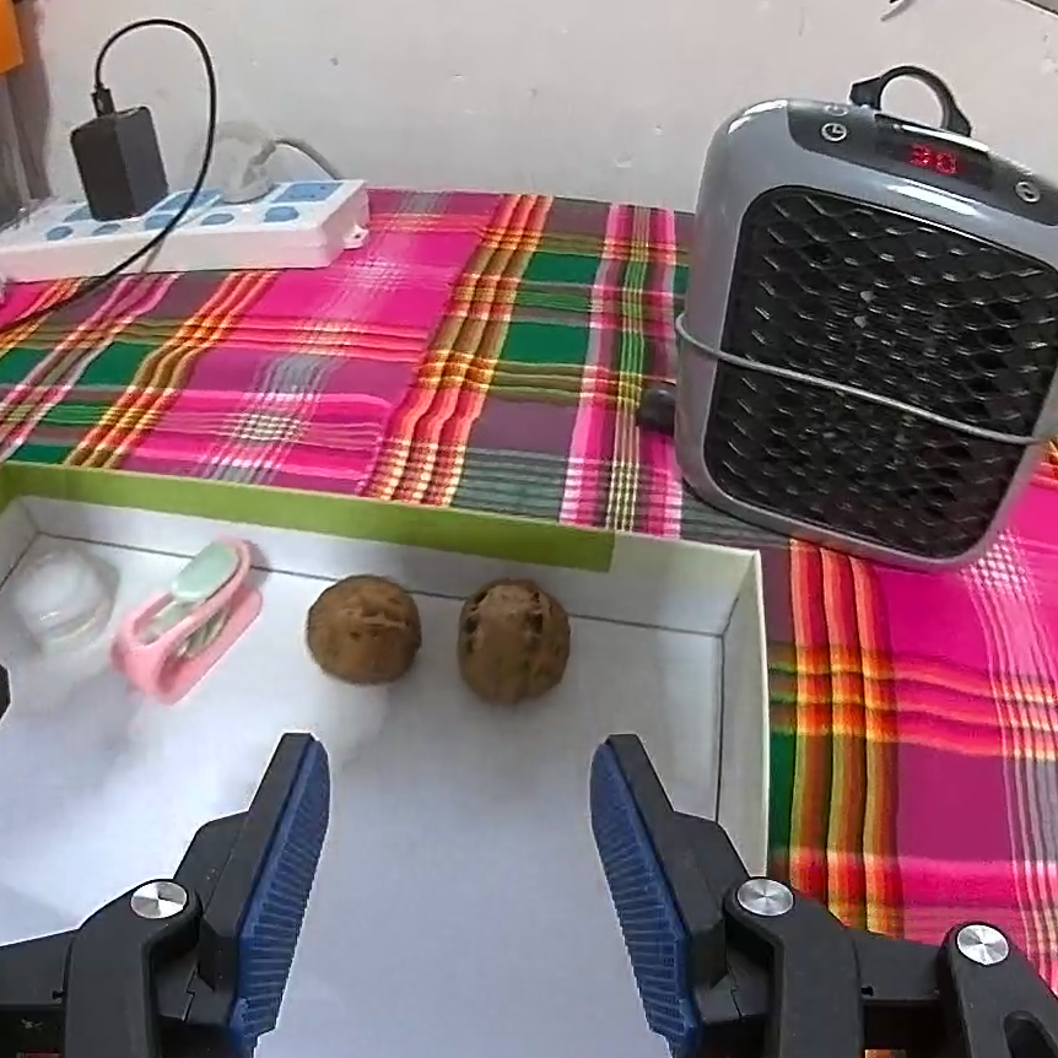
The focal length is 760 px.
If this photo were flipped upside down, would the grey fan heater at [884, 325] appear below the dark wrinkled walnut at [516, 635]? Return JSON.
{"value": "yes"}
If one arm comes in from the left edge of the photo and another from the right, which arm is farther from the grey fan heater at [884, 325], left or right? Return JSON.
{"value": "left"}
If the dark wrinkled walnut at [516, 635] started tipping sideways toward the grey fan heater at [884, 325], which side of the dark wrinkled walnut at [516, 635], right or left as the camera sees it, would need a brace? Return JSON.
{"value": "right"}
